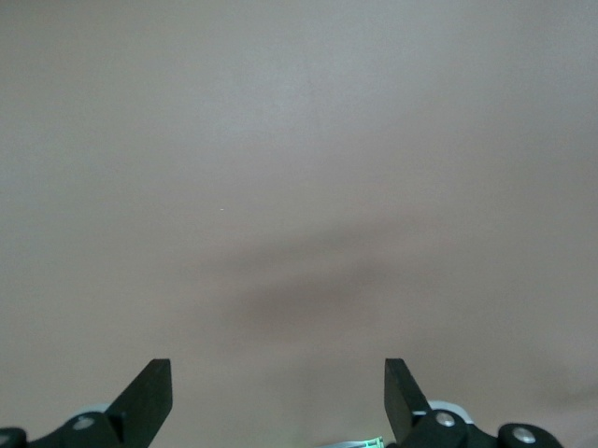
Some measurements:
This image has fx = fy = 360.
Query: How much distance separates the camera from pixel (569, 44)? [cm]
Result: ~53 centimeters
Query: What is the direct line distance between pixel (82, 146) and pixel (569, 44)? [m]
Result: ~0.74 meters
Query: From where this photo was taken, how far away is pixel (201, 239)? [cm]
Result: ~58 centimeters
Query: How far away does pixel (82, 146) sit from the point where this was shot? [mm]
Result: ~548 millimeters
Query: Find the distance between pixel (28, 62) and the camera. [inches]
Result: ~21 inches
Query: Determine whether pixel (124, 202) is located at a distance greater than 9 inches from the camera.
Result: yes
